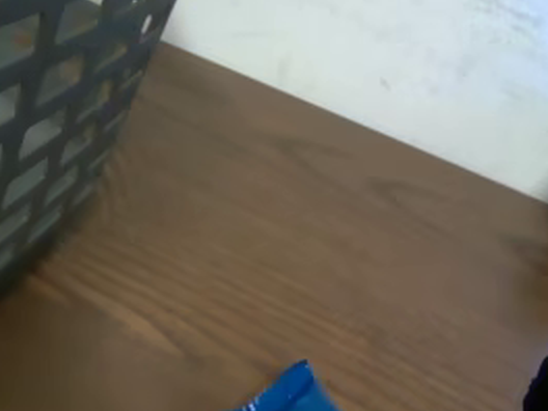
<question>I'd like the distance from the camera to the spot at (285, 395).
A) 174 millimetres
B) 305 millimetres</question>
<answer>B) 305 millimetres</answer>
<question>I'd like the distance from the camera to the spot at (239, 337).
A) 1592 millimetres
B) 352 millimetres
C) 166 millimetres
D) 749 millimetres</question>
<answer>B) 352 millimetres</answer>
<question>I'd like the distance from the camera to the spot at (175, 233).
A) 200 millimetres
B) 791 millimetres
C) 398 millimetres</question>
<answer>C) 398 millimetres</answer>
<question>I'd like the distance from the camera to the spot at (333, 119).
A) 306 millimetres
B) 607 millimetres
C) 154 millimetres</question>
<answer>B) 607 millimetres</answer>
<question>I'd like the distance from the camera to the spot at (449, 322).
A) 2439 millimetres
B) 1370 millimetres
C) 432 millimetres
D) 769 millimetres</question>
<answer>C) 432 millimetres</answer>
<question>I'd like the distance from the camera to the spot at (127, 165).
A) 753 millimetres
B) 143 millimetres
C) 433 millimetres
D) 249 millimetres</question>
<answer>C) 433 millimetres</answer>
